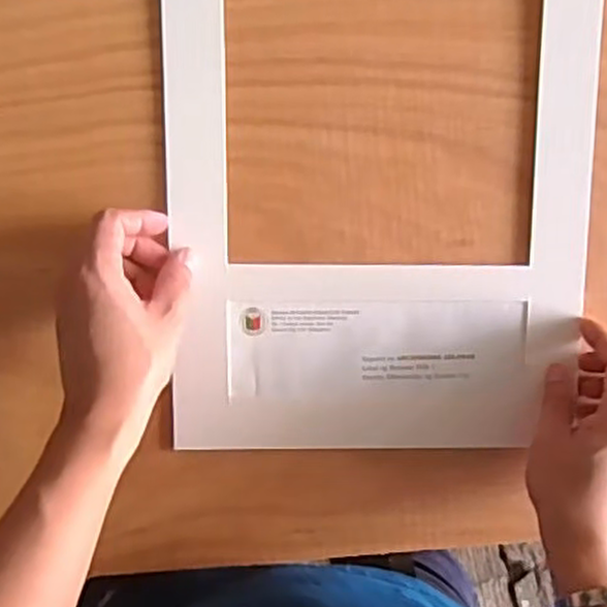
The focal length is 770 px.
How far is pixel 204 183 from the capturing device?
0.515 meters

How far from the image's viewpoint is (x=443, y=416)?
1.755 ft

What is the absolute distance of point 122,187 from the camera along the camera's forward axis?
0.513 metres

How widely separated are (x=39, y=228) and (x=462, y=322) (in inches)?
11.39

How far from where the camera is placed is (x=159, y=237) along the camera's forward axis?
0.513m

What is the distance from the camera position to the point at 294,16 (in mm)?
509

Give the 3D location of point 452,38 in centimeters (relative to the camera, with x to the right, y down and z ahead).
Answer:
(9.7, -16.9, 51.1)

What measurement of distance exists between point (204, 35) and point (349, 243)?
0.522ft

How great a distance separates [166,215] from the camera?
0.512 metres

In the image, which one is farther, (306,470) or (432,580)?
(432,580)

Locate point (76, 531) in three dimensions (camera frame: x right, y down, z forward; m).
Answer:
(-0.121, 0.123, 0.407)

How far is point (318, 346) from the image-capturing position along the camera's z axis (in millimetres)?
528

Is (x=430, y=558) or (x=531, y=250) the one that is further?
(x=430, y=558)

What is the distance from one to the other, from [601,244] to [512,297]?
69 millimetres

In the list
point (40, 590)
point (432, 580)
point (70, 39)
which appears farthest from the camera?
point (432, 580)

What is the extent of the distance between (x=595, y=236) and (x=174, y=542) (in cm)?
36.0

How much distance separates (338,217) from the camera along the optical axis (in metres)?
0.521

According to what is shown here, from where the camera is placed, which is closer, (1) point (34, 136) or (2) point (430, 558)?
(1) point (34, 136)

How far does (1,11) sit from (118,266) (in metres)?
0.185

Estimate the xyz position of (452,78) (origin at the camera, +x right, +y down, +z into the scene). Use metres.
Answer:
(0.098, -0.144, 0.513)

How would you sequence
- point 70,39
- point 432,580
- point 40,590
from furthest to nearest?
point 432,580 → point 70,39 → point 40,590

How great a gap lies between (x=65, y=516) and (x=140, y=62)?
0.933 ft

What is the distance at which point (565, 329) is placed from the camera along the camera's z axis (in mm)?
524
